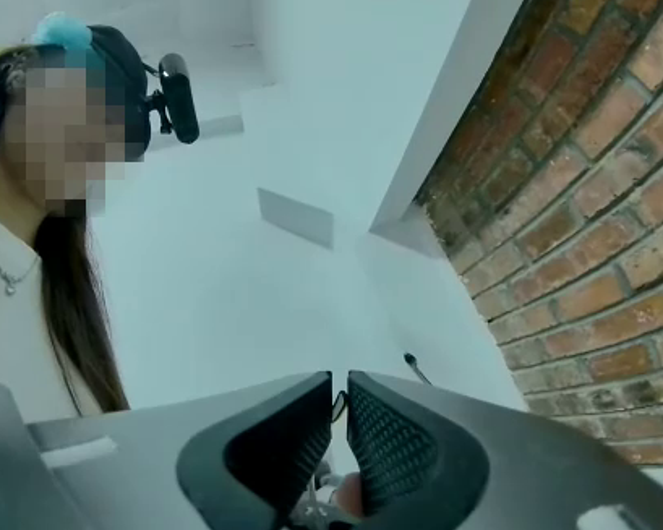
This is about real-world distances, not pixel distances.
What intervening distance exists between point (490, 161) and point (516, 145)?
6.1cm

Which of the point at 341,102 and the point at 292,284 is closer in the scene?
the point at 341,102

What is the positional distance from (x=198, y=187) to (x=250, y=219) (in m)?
0.243

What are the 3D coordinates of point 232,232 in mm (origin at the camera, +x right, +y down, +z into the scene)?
(-289, -93, 689)

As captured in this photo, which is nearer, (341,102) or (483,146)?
(483,146)

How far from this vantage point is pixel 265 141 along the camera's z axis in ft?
2.365

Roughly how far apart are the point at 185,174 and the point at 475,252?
92.7 centimetres

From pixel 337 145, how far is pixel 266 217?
1.003 ft

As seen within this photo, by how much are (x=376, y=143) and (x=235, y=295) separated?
49.4 centimetres

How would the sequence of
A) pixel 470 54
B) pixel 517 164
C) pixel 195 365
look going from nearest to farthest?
pixel 470 54 < pixel 517 164 < pixel 195 365

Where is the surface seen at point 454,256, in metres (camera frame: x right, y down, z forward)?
(0.290, -0.018, 0.536)

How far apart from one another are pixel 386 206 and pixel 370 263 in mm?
135

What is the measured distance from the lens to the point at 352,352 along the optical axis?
22.54 inches

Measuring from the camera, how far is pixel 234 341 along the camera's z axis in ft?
1.887

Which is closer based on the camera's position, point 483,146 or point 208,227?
point 483,146

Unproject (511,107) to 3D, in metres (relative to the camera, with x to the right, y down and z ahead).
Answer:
(0.290, -0.255, 0.295)

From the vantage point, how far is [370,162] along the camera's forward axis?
1.527 ft

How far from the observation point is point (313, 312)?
61.0 centimetres

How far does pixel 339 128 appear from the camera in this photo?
531 mm

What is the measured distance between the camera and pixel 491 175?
0.380m

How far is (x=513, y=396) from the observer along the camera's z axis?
421 millimetres

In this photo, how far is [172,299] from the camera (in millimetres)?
601

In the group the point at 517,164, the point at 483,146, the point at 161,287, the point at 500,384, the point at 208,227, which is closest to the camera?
the point at 517,164
